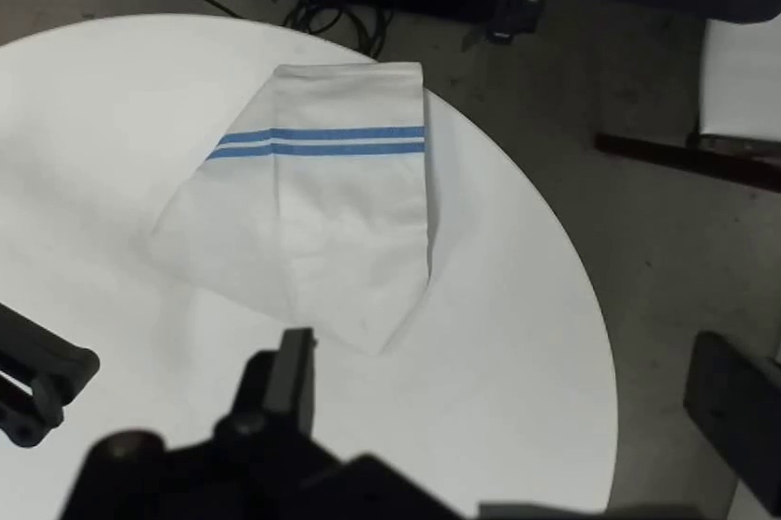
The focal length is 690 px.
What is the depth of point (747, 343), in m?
1.47
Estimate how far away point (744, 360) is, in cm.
14.2
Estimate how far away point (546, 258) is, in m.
0.67
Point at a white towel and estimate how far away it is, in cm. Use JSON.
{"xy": [350, 209], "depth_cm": 61.4}
